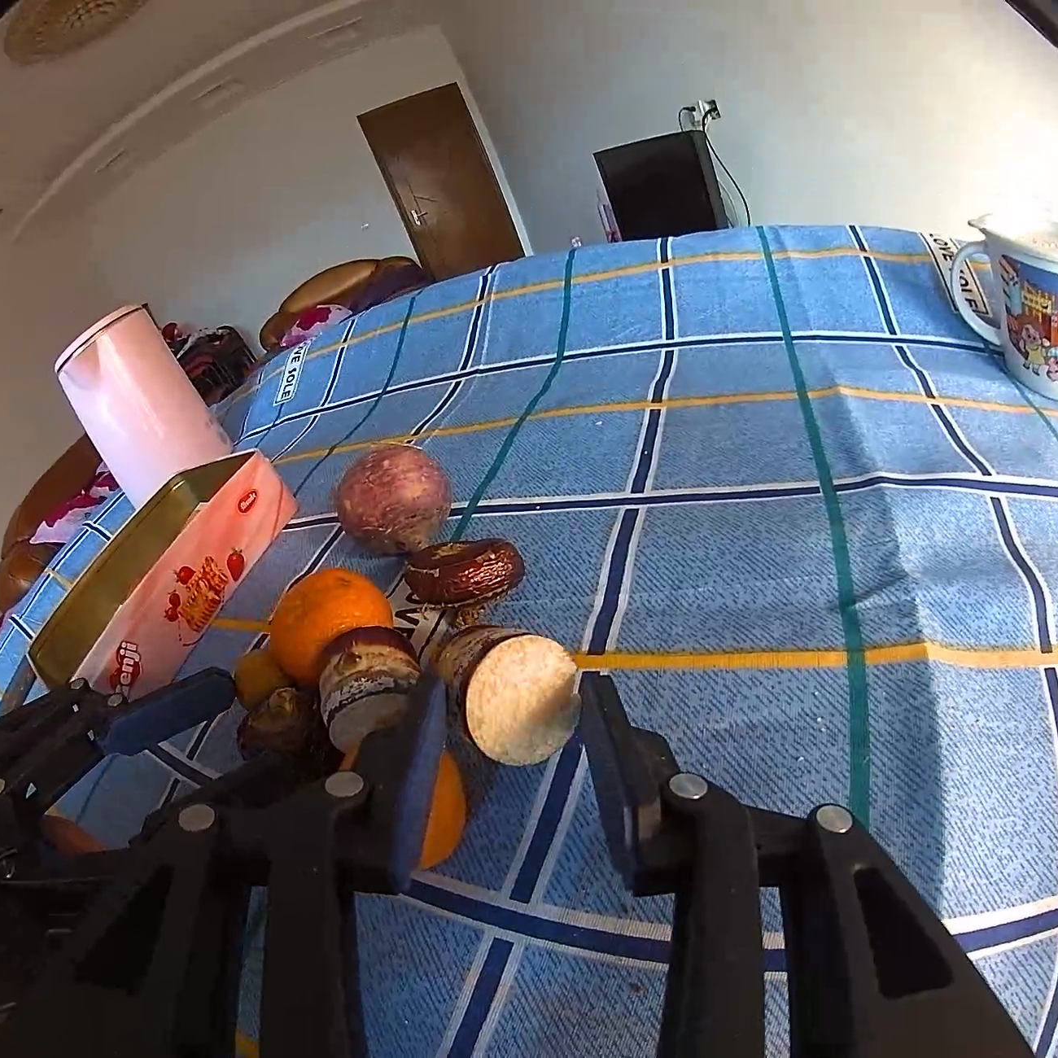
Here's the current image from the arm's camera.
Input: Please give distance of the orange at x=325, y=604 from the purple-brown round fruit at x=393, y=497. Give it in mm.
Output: 54 millimeters.
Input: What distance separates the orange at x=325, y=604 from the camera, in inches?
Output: 6.4 inches.
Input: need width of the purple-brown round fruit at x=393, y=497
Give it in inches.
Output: 1.8 inches.
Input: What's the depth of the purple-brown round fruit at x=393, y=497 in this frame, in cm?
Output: 19.5 centimeters.
